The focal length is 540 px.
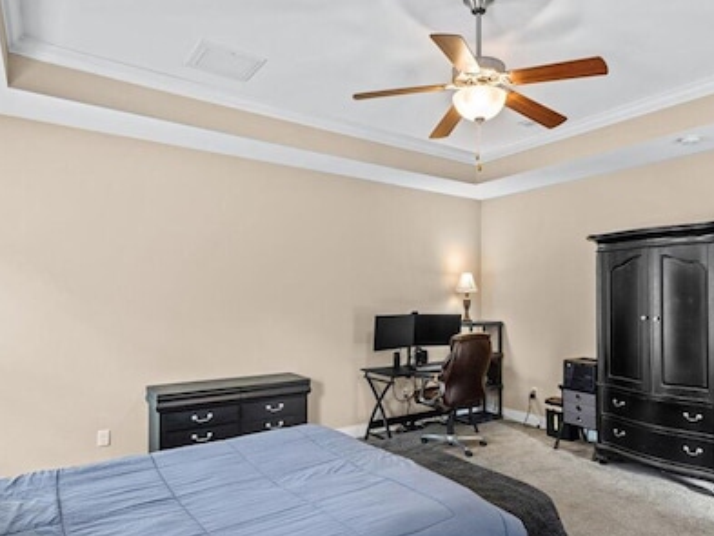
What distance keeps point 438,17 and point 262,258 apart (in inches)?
106

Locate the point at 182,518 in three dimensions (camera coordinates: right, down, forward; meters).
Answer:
(-0.62, 0.91, 2.02)

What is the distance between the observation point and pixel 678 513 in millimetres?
3237

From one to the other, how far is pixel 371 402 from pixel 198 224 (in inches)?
94.0

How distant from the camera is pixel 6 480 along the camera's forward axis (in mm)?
2555

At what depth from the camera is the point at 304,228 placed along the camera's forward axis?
17.2 ft

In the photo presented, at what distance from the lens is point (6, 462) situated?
13.0 ft

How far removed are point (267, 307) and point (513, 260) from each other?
2.82 m

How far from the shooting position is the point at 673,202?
14.6 feet

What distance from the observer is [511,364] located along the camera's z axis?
6037 millimetres

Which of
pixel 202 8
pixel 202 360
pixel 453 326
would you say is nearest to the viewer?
pixel 202 8

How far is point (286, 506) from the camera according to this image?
2071mm

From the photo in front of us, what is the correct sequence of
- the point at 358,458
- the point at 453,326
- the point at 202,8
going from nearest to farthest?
the point at 358,458 → the point at 202,8 → the point at 453,326

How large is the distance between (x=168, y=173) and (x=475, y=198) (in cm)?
342

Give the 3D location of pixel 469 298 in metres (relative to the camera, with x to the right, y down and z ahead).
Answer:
(1.36, 0.37, 6.32)

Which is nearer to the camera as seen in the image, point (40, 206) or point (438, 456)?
point (438, 456)

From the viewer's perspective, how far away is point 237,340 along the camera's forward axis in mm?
4838

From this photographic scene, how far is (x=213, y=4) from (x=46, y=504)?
2513 mm

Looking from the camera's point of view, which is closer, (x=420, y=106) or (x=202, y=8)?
(x=202, y=8)

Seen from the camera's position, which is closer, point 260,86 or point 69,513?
point 69,513

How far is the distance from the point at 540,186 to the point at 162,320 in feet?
12.8

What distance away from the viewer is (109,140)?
4.42m

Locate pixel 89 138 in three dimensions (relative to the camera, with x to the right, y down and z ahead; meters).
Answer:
(-1.93, -0.94, 4.35)
